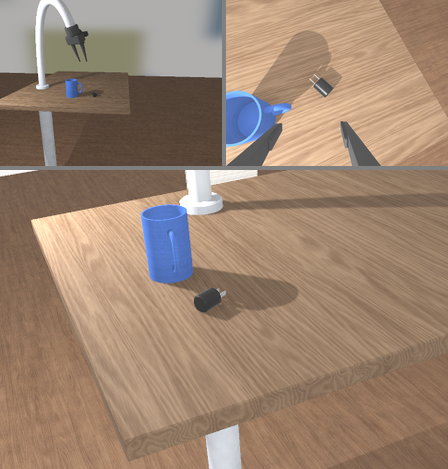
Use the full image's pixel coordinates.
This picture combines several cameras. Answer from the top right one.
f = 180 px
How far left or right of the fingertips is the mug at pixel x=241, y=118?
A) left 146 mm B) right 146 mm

A) left 146 mm

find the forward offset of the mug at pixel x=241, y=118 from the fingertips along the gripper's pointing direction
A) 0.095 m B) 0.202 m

B) 0.202 m

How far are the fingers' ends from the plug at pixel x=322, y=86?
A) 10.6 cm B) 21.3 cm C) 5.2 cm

B) 21.3 cm

